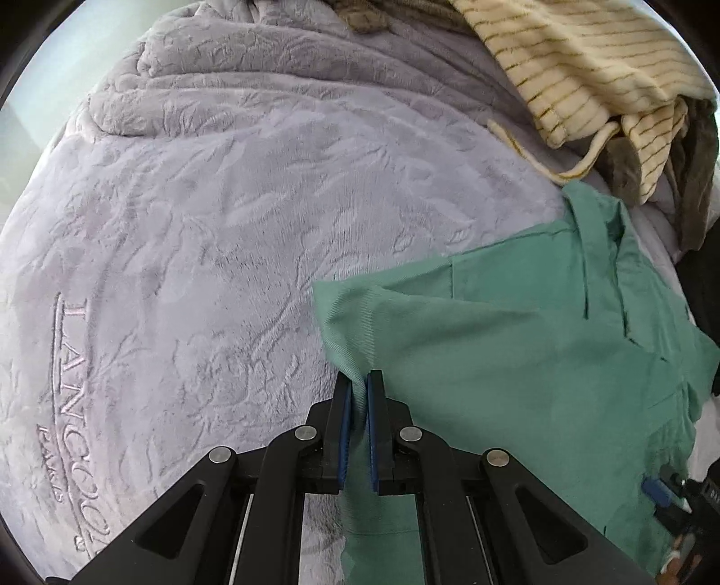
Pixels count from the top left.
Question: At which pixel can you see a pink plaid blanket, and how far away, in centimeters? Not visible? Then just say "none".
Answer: none

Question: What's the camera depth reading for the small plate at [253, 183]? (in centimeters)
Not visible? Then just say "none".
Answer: none

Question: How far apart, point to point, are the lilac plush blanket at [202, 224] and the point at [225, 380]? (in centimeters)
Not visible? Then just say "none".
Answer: ~9.5 centimetres

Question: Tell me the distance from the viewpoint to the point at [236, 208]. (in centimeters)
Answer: ~15.1 centimetres

